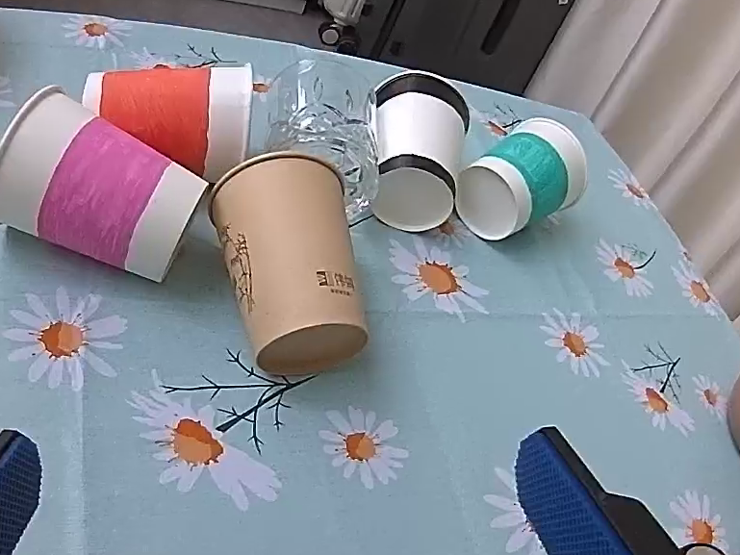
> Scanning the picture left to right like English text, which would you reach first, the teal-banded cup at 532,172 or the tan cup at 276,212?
The tan cup
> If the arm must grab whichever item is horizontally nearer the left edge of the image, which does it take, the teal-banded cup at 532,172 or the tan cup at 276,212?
The tan cup
